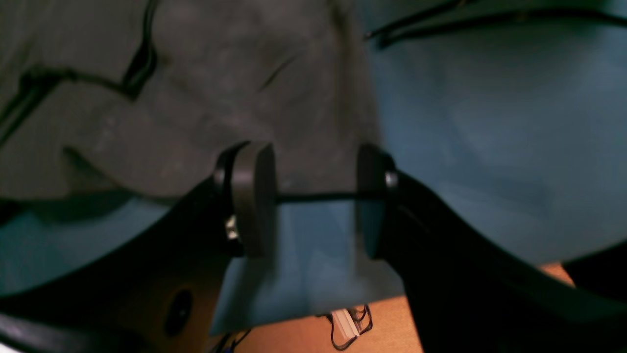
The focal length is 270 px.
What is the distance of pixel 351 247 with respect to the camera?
0.13 m

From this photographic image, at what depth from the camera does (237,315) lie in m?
0.16

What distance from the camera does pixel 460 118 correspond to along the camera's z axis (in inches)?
4.40

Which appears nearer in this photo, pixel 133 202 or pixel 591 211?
pixel 591 211

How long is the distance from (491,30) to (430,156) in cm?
5.4

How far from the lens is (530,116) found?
4.10 inches

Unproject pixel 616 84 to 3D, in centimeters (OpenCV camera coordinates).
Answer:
(11.0, -3.4, 9.5)

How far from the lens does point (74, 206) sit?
17.2 centimetres

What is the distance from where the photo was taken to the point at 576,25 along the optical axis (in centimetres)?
9.6

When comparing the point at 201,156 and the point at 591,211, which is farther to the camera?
the point at 201,156

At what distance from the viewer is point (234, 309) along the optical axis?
0.16 metres

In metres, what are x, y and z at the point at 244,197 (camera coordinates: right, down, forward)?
(-0.021, 0.006, 0.082)

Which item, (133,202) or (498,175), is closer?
(498,175)

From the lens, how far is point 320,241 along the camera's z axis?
139mm

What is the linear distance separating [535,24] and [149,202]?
0.653 ft

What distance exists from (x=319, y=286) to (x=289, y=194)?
5.2 cm

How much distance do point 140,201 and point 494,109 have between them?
184 mm
